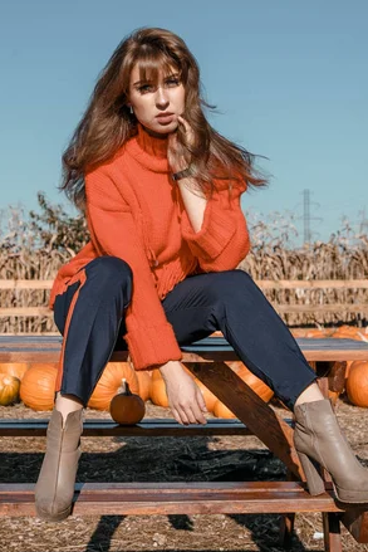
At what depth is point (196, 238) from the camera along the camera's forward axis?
252 cm

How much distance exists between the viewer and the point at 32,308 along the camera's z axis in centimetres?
1038

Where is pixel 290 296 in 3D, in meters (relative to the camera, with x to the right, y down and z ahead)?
(1.92, 0.36, 13.50)

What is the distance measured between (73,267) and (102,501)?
846 mm

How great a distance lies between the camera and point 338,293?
1379 cm

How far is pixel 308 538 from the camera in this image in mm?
3210

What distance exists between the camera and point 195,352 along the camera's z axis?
238 centimetres

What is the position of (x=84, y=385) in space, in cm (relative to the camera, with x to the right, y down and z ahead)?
(-28, 31, 212)

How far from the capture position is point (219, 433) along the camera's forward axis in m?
3.47

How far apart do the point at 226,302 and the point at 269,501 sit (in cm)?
60

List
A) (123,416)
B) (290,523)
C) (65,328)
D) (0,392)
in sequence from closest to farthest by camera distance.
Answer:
(65,328)
(290,523)
(123,416)
(0,392)

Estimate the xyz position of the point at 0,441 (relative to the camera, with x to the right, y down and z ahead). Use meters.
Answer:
(-1.30, 1.17, 5.24)

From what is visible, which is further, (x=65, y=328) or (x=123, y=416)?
(x=123, y=416)

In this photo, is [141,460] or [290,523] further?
[141,460]

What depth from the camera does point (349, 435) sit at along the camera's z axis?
210 inches

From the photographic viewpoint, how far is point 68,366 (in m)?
2.11

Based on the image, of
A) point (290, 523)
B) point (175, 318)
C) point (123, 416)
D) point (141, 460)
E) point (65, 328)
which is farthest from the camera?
point (141, 460)

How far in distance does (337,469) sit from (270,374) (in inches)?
12.8

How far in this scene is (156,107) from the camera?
2614 millimetres

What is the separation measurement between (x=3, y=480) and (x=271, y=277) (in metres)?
10.4

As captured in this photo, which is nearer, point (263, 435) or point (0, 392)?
point (263, 435)

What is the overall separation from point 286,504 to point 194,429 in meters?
1.23

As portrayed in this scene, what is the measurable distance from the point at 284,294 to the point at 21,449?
8949 millimetres
